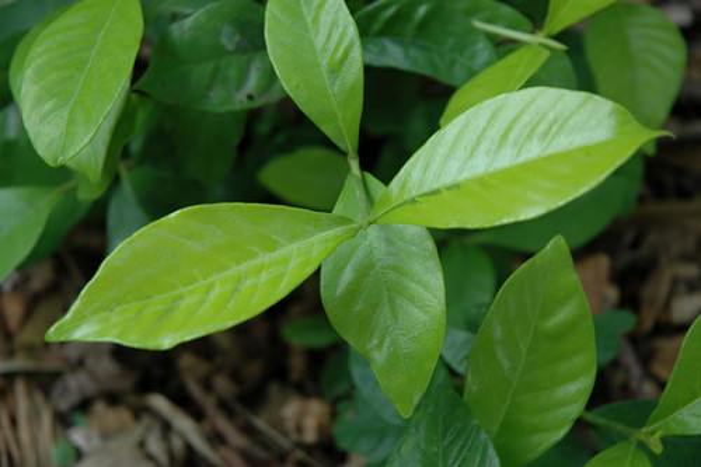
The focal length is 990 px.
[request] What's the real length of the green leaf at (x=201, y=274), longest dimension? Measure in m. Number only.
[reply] 0.078
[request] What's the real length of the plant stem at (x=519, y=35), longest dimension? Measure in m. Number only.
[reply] 0.029
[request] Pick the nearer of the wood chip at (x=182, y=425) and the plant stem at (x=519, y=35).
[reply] plant stem
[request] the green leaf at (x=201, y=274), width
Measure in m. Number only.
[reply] 0.029
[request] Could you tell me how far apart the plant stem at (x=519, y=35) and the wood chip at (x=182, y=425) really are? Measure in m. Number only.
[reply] 0.227
